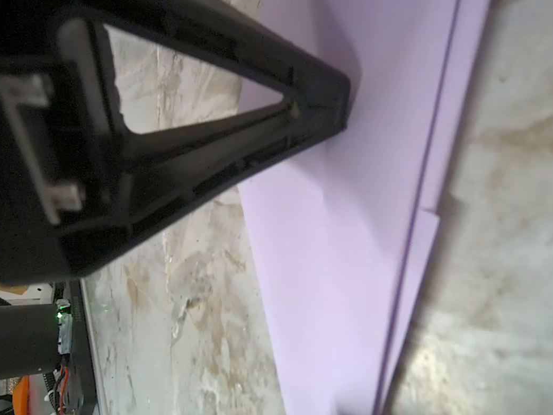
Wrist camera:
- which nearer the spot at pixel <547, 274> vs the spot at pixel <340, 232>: The spot at pixel <547, 274>.
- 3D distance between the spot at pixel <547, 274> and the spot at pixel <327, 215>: 2.3 inches.
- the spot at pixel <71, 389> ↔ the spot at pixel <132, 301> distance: 6.2 inches.
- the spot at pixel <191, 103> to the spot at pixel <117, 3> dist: 5.2 inches.
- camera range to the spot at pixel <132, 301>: 10.0 inches.
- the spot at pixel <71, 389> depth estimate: 13.5 inches.
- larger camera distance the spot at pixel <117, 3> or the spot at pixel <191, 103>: The spot at pixel <191, 103>.
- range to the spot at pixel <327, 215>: 4.1 inches.
